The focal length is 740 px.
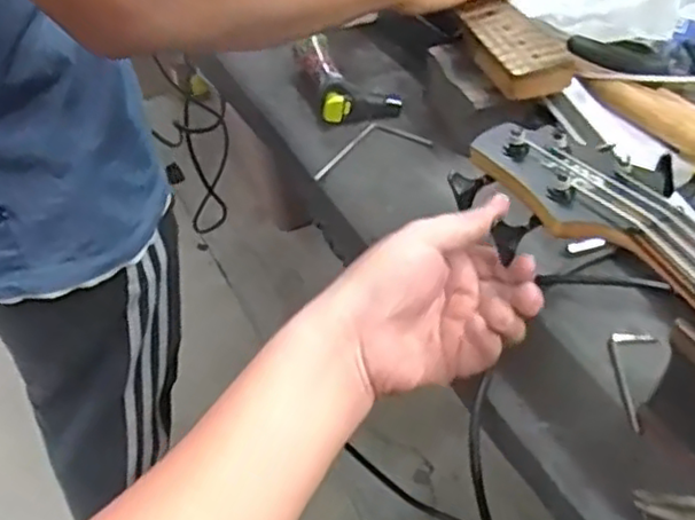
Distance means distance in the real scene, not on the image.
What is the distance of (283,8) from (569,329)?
11.70 inches

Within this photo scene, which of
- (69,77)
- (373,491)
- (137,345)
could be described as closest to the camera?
(69,77)

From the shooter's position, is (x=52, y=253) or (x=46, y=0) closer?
(x=46, y=0)

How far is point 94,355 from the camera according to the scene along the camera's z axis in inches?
29.52

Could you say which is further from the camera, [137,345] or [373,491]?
[373,491]

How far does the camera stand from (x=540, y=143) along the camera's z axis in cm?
50.5

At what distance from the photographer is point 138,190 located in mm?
633

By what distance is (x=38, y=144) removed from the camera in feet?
1.763

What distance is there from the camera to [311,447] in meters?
0.401

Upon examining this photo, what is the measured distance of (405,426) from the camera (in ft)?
4.110

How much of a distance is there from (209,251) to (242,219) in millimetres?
104

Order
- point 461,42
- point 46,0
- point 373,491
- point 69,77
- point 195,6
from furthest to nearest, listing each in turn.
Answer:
1. point 373,491
2. point 461,42
3. point 69,77
4. point 195,6
5. point 46,0

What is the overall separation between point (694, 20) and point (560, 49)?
8.53 inches

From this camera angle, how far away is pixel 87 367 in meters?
0.762

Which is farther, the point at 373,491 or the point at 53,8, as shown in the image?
the point at 373,491

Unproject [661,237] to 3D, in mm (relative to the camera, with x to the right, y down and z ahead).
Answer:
(173, -12, 410)

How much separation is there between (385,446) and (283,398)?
0.890 metres

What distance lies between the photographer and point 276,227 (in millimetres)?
1719

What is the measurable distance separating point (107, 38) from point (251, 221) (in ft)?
4.182

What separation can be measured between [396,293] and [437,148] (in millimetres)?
277

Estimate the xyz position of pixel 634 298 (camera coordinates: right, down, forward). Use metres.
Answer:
(0.201, 0.027, 0.521)

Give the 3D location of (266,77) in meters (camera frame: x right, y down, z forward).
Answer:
(-0.079, -0.180, 0.731)

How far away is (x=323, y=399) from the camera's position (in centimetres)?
40.8
